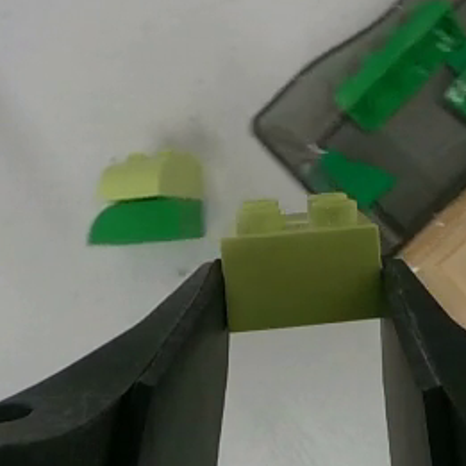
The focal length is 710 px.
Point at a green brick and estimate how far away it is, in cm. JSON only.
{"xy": [299, 268], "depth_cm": 14.1}
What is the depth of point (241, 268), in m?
0.140
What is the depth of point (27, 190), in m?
0.385
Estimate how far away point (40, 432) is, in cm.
6.4
